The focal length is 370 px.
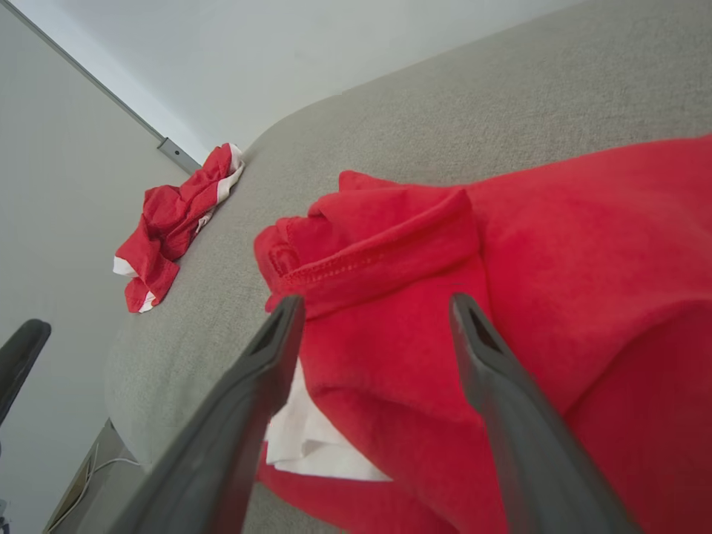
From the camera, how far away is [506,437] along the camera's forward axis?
64 mm

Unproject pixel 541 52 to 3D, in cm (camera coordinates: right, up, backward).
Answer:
(12.9, 15.0, -24.0)

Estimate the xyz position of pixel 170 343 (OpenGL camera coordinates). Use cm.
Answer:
(-17.1, -7.1, -35.3)

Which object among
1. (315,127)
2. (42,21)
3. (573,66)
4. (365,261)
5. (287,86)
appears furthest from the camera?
(42,21)

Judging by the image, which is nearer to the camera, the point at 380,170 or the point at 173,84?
the point at 380,170

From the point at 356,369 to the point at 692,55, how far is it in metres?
0.22

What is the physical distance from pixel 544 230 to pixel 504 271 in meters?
0.02

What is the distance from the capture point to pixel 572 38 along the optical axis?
0.23m

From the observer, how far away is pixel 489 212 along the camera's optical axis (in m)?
0.13

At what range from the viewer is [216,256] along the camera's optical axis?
37.5 cm

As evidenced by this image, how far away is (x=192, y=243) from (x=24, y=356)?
0.824 feet

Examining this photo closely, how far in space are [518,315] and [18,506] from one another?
1.22 m

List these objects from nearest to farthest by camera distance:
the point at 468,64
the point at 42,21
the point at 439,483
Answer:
the point at 439,483 < the point at 468,64 < the point at 42,21

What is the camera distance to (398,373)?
11.3cm

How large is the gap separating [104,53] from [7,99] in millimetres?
236

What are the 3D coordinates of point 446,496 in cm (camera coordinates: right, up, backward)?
(2.6, -6.5, -10.1)

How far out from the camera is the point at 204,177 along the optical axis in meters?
0.48

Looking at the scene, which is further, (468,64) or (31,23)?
(31,23)

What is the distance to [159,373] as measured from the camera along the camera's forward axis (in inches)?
13.42

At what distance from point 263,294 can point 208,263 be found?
0.13 m

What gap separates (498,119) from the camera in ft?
0.72

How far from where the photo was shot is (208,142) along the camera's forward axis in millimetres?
1071

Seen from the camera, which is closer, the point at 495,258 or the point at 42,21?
the point at 495,258
